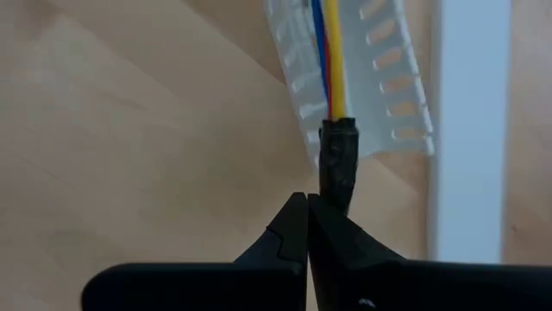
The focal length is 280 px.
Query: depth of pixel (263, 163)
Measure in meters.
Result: Approx. 0.158 m
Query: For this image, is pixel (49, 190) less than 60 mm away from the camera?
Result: No
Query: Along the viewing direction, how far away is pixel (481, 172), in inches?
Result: Approx. 7.0 in
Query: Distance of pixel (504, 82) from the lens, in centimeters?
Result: Approx. 17.5 cm
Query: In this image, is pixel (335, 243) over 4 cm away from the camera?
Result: Yes
